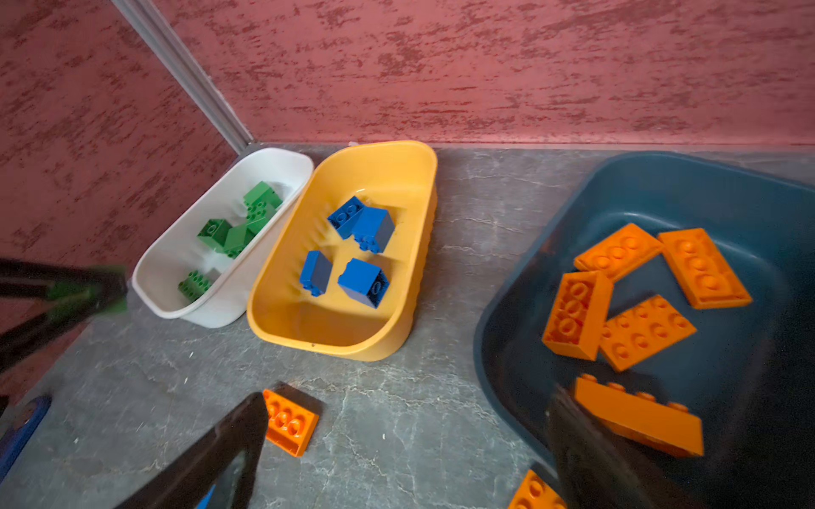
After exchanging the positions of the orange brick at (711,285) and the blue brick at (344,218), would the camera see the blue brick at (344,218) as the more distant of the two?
no
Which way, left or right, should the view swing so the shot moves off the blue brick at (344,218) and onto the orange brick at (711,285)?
right
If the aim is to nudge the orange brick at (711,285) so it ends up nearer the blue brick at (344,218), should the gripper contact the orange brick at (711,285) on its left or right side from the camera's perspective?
right
